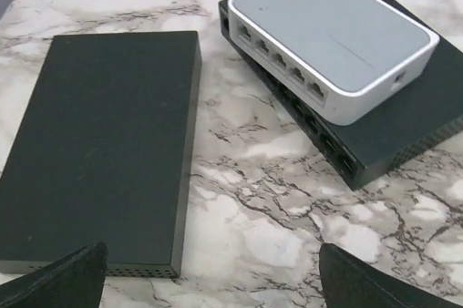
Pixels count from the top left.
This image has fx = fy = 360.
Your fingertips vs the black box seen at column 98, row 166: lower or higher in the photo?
Lower.
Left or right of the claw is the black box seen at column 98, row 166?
Left.
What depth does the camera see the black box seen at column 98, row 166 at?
19 centimeters.
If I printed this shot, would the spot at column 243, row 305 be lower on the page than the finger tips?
Yes.
